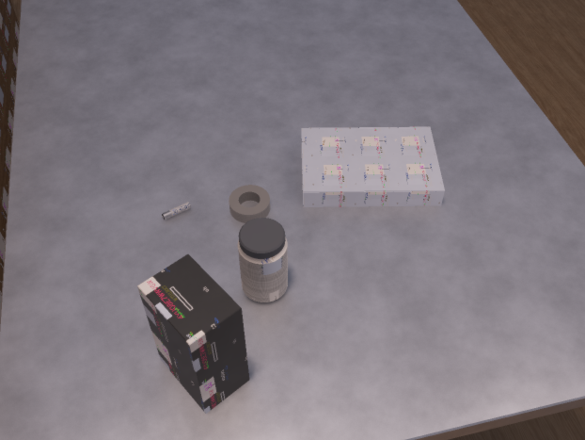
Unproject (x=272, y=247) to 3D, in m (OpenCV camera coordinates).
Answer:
(-0.025, 0.033, 0.786)

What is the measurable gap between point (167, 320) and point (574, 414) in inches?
57.22

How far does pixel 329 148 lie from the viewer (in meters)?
1.015

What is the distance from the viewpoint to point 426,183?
964 millimetres

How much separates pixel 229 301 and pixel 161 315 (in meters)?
0.071

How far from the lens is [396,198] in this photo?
0.965 m

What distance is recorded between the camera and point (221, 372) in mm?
726

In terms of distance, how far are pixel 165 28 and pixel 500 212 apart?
0.753m

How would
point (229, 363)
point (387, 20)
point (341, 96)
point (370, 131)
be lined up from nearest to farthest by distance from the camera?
point (229, 363) → point (370, 131) → point (341, 96) → point (387, 20)

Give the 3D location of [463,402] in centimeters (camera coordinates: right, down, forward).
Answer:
(20.4, 21.8, 77.0)

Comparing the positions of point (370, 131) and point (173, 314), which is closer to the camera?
point (173, 314)

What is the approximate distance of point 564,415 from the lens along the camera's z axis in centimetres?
173.4

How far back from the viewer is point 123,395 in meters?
0.778

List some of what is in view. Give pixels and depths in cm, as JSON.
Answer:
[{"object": "box", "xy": [197, 331], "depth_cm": 65.2}, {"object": "book", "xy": [370, 167], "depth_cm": 98.7}, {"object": "battery", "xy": [176, 210], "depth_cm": 96.1}, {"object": "jar", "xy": [263, 259], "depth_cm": 79.4}]

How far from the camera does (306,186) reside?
96.1 centimetres

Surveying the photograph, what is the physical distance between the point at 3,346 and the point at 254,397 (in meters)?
0.329

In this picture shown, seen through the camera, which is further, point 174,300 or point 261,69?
point 261,69

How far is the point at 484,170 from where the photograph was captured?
1.029 m
